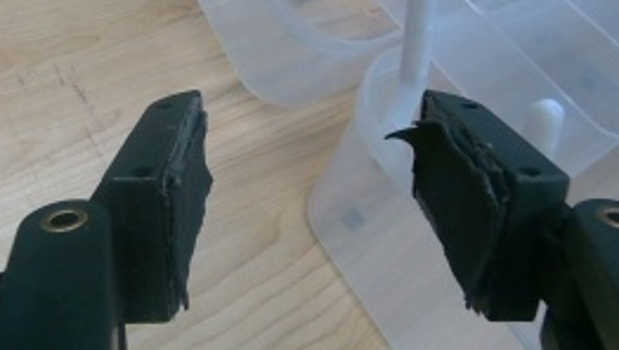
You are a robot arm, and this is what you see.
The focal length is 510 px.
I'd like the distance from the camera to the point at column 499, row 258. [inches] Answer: About 3.3 in
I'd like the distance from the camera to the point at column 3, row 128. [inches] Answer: About 10.2 in
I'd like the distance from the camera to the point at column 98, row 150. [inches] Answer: About 10.6 in
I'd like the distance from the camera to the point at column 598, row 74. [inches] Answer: About 8.5 in
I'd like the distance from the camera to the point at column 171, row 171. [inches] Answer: About 3.2 in
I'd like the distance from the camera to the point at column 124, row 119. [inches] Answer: About 11.1 in
